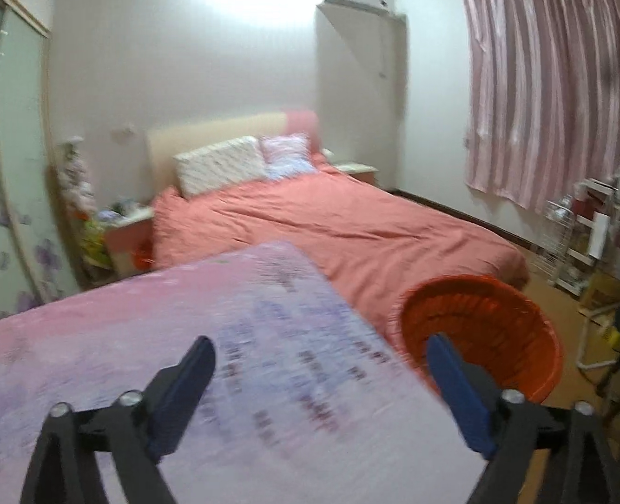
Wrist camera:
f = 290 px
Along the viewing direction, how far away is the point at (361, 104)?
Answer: About 2.55 m
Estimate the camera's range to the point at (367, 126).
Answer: About 2.69 m
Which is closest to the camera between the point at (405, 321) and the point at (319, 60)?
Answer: The point at (405, 321)
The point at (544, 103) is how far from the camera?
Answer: About 1.35 m
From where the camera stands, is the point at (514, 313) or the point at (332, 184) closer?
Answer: The point at (514, 313)
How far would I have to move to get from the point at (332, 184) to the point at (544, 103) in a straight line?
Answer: About 1.79 m
